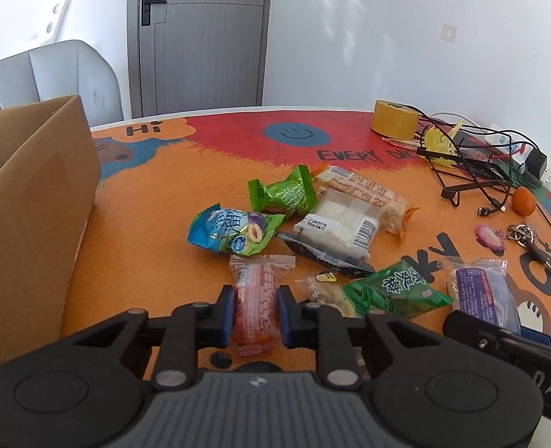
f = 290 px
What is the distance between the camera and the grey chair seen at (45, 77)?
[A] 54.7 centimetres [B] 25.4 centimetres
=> A
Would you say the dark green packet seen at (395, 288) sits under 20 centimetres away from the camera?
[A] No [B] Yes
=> B
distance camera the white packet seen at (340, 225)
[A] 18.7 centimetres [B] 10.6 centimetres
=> A
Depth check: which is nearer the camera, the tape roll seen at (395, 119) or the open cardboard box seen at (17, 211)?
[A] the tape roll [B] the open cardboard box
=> B
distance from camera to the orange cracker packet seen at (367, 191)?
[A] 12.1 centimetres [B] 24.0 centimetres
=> B
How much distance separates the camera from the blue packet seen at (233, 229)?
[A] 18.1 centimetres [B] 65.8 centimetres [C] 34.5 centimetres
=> A
